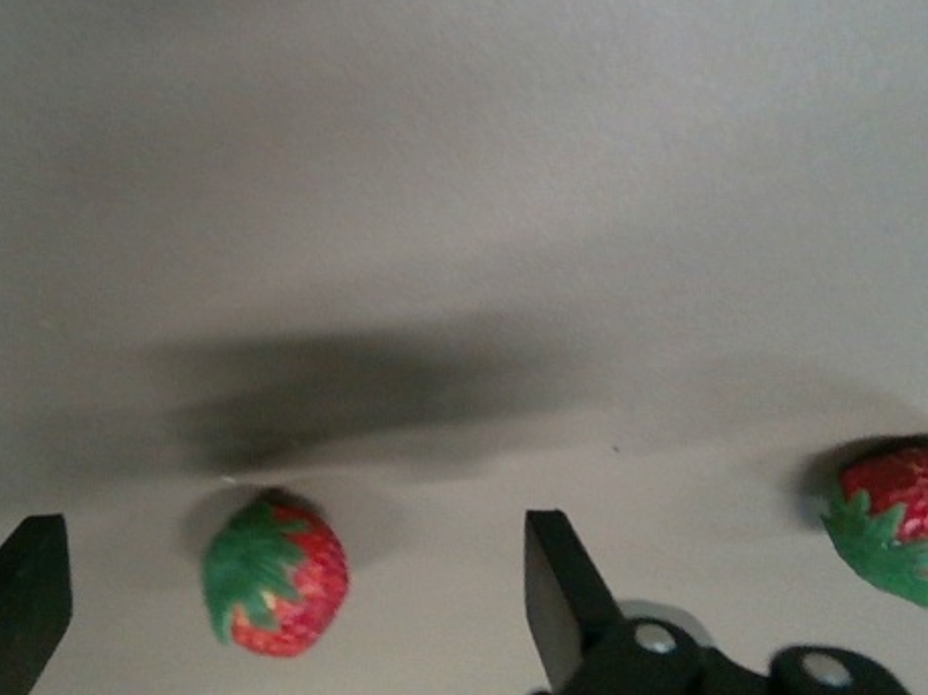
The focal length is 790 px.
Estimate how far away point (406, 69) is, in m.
0.131
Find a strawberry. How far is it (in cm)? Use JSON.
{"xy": [274, 566], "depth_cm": 16.5}
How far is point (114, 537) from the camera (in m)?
0.184
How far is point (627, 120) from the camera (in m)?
0.138
